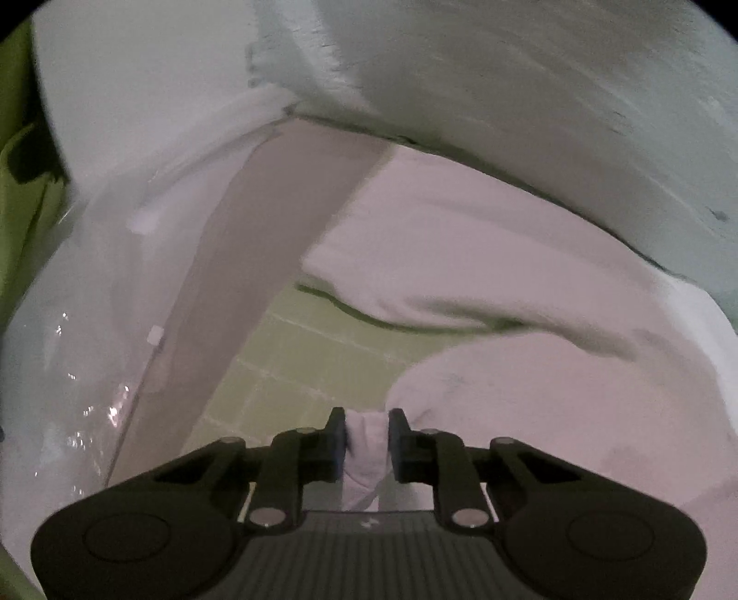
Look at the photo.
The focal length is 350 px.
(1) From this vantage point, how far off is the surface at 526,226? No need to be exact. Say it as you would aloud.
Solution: Three hundred fifty-nine millimetres.
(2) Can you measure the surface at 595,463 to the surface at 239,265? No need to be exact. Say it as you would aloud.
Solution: Three hundred nineteen millimetres.
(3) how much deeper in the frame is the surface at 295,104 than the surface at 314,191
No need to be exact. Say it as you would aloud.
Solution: One hundred forty millimetres.
